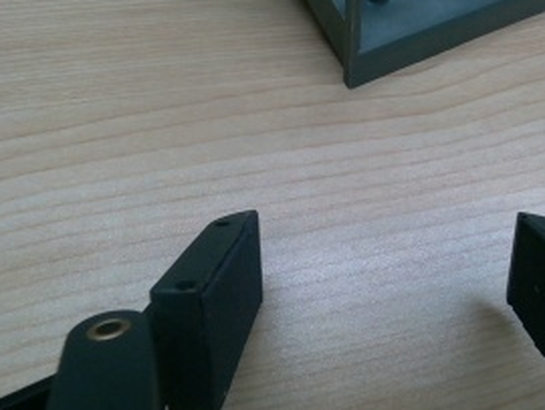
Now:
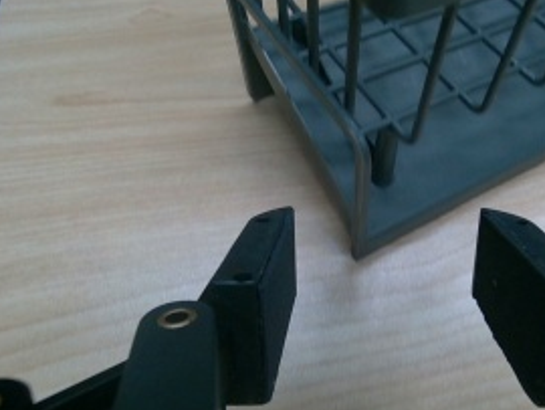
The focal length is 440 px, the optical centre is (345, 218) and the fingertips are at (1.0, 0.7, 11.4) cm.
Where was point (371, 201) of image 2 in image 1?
[364, 15]
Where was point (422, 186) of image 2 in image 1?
[422, 6]
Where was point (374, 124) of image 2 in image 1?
out of view
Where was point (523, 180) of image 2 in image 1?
[531, 23]
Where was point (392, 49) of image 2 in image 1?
out of view
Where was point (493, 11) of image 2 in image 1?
out of view
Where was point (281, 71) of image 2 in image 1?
out of view
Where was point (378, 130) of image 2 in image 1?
out of view
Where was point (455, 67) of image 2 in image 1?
out of view
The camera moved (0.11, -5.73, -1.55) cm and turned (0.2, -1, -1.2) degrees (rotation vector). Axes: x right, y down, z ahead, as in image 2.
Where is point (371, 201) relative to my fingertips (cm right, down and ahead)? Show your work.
Match in image 1: (364, 15)
Lens distortion: small
With the camera's turn undone = (364, 15) rotated by (-0.2, 1, 1.2) degrees = (376, 17)
Disparity in y = 17 − 201 = -184 px
Pixels from centre = 17 − 218 = -201 px
Depth = (focal length × move down − pixels from centre × move ahead) ÷ disparity = (440 × (-5.73) − (-201) × (-1.55)) ÷ (-184) = (-2521.2 − 311.55) ÷ (-184) = -2832.75 ÷ (-184) = 15.4 cm
Right of the camera = (x − centre x) × depth ÷ focal length = (371 − 345) × 15.4 ÷ 440 = 0.9 cm
Down from the camera = (y − centre y) × depth ÷ focal length = (201 − 218) × 15.4 ÷ 440 = -0.6 cm
Offset = (right, down, depth) − fingertips = (0.9, -0.6, 15.4) − (1.0, 0.7, 11.4) = (-0.1, -1.3, 4.0) cm
Would the fingertips close on that exact spot? no
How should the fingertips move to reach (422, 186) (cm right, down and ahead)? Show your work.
Match in image 1: (422, 6)
Lens distortion: small
With the camera's turn undone = (422, 6) rotated by (-0.2, 1, 1.2) degrees = (434, 9)
Disparity in y = 9 − 186 = -177 px
Pixels from centre = 9 − 218 = -209 px
Depth = (focal length × move down − pixels from centre × move ahead) ÷ disparity = (440 × (-5.73) − (-209) × (-1.55)) ÷ (-177) = (-2521.2 − 323.95) ÷ (-177) = -2845.15 ÷ (-177) = 16.1 cm
Right of the camera = (x − centre x) × depth ÷ focal length = (422 − 345) × 16.1 ÷ 440 = 2.8 cm
Down from the camera = (y − centre y) × depth ÷ focal length = (186 − 218) × 16.1 ÷ 440 = -1.2 cm
Offset = (right, down, depth) − fingertips = (2.8, -1.2, 16.1) − (1.0, 0.7, 11.4) = (1.8, -1.9, 4.7) cm
Would the fingertips close on that exact spot? no
